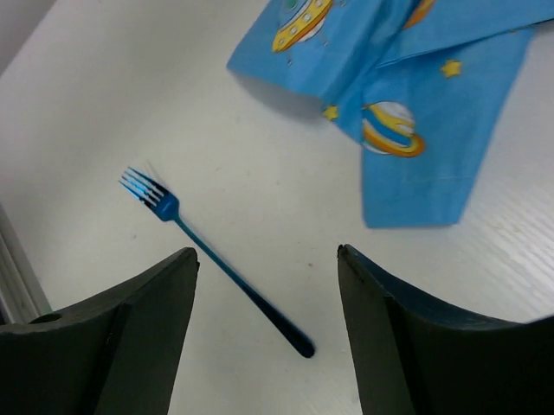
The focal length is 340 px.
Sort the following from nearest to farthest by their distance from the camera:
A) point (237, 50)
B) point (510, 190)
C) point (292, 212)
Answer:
1. point (510, 190)
2. point (292, 212)
3. point (237, 50)

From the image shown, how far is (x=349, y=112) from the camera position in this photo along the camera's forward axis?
23.8 centimetres

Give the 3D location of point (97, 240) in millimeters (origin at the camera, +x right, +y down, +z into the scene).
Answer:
(-169, 29, 317)

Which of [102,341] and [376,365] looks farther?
[376,365]

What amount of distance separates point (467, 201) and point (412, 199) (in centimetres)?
3.1

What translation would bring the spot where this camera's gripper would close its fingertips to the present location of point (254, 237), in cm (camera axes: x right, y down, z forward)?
(-1.3, 0.1, 10.7)

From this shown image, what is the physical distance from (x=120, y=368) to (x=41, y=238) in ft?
1.114

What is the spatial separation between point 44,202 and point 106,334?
1.166 ft

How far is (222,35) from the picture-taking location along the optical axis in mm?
304

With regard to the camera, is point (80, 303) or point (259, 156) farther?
point (259, 156)

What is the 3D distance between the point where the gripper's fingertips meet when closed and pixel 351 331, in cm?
4.7

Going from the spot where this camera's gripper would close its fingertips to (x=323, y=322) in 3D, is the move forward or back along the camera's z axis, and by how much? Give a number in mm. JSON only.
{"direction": "forward", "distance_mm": 77}

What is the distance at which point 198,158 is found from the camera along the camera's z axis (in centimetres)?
28.9

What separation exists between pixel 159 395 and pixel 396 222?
0.167 m

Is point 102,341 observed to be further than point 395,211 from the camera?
No

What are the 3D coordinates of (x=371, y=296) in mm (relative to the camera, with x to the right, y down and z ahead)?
(26, 24, 95)

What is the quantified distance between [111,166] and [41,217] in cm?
10.2

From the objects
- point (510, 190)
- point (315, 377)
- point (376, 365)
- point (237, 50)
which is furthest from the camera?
point (237, 50)

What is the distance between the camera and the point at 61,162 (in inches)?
14.07

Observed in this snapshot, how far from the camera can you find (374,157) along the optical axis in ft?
0.756

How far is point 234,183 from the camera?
27.2 cm

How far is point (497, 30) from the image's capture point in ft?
0.668

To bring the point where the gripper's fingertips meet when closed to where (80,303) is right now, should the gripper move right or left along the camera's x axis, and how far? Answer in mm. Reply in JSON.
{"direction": "left", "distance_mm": 46}

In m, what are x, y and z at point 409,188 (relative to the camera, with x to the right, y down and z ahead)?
(0.084, -0.014, 0.218)

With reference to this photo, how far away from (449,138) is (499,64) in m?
0.053

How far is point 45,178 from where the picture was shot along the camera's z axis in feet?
1.191

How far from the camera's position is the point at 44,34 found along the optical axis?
41.4 centimetres
